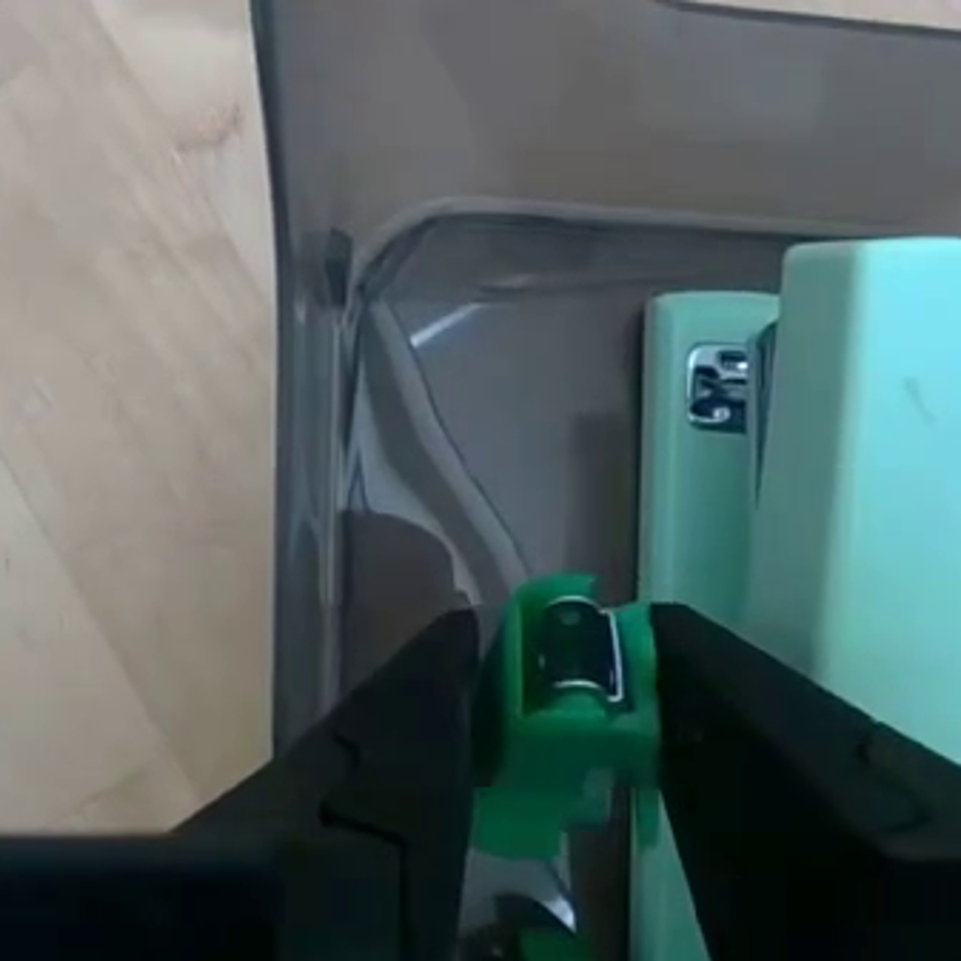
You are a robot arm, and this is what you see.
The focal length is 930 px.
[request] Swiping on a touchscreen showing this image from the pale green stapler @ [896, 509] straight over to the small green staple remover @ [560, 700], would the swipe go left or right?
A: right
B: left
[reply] B
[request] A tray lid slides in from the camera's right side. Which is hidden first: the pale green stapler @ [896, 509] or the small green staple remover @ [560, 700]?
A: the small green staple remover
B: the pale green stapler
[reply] B
